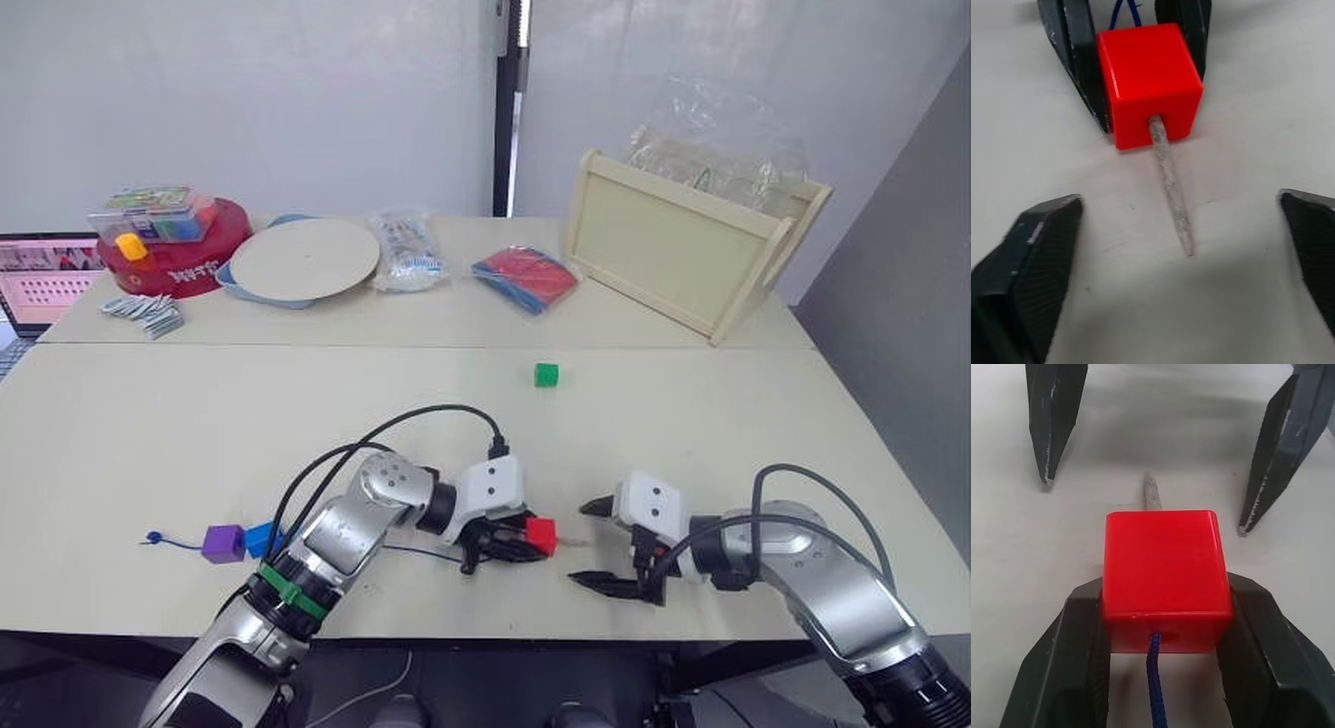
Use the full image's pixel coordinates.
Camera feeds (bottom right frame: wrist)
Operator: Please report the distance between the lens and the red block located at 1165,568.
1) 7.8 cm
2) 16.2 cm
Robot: 1
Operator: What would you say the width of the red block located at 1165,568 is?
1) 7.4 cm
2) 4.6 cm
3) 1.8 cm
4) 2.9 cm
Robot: 4
